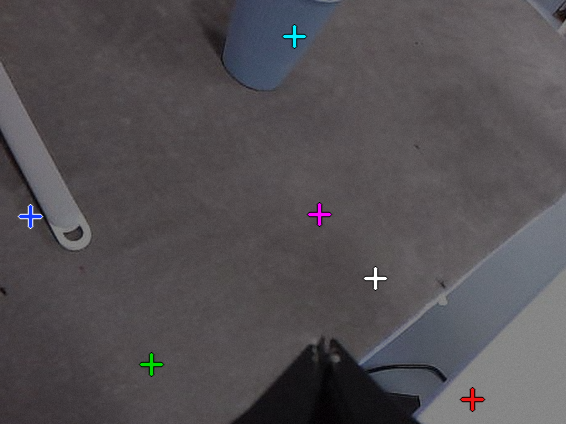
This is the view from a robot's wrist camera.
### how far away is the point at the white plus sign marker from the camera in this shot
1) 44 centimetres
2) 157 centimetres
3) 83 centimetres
1

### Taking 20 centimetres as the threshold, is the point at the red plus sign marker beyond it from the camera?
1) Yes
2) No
1

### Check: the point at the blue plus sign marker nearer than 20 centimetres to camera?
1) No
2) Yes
1

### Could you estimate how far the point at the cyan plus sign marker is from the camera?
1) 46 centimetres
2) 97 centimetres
1

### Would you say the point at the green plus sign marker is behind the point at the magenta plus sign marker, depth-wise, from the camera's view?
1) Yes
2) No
2

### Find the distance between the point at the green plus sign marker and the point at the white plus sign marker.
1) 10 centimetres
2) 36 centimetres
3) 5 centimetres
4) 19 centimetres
4

